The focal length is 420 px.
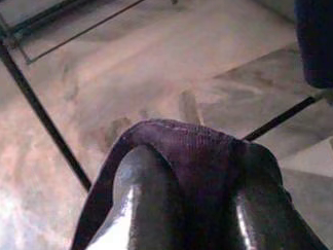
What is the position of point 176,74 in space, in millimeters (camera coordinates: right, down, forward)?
(22, -117, 984)

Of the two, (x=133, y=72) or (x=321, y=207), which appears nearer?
(x=321, y=207)

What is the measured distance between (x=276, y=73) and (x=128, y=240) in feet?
2.994

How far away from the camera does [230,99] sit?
0.909 m

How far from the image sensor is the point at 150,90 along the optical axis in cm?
96.9

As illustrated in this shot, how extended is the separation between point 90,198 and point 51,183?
2.615 feet

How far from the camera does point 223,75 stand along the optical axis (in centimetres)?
95.4

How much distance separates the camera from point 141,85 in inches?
38.90

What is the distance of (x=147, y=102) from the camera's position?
0.951 metres

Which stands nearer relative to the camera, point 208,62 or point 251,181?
point 251,181

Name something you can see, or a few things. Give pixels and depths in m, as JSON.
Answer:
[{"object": "dark purple cloth", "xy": [183, 149], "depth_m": 0.078}]

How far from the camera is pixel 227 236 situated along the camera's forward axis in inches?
2.67

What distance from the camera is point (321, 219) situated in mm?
720

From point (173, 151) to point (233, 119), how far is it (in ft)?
2.659

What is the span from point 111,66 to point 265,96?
0.389 metres

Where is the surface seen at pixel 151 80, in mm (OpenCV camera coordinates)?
(-36, -103, 988)

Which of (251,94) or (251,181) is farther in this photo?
(251,94)

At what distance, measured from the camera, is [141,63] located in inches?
40.61
